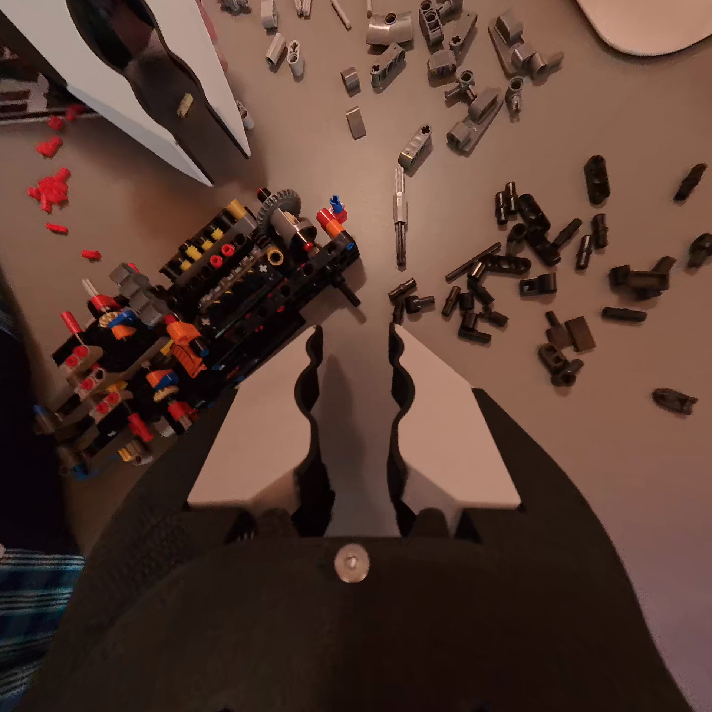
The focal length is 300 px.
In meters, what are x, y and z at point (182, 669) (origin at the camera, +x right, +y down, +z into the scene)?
(-0.023, 0.041, 0.039)

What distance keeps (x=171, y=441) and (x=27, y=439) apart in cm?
10.1

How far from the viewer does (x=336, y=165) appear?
0.180 m

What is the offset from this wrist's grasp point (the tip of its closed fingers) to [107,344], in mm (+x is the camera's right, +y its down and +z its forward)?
(-141, 8, 16)

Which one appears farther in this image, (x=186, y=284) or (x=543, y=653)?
(x=186, y=284)

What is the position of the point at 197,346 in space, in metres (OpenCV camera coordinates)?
(-0.075, -0.004, 0.142)

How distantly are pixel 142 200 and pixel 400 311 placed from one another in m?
0.195

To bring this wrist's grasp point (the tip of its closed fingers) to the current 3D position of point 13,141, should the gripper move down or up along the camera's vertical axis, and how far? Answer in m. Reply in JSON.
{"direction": "up", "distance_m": 0.153}

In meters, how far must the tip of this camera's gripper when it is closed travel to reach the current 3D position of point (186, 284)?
0.092

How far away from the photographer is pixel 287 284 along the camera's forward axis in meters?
0.154

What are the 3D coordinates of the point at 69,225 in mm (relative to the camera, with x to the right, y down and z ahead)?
(-207, -95, 216)

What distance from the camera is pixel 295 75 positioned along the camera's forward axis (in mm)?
190

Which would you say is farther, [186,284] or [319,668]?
[186,284]

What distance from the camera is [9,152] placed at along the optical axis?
0.765 ft

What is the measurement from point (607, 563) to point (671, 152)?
0.198 metres

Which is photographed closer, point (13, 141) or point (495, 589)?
point (495, 589)

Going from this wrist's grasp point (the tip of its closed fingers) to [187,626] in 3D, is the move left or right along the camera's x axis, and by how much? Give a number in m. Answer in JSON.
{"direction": "left", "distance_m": 0.024}

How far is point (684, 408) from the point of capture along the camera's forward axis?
132 millimetres

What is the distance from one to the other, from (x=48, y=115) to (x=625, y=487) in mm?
443

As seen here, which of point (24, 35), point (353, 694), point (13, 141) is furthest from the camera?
point (13, 141)

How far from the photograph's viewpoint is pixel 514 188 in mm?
154

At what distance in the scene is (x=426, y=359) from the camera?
0.348 ft

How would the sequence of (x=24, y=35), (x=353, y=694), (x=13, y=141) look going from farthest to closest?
(x=13, y=141) → (x=24, y=35) → (x=353, y=694)

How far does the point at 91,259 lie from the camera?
0.210 meters

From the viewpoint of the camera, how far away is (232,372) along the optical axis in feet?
0.561

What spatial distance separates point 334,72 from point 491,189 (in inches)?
4.89

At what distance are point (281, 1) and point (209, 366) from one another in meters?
0.244
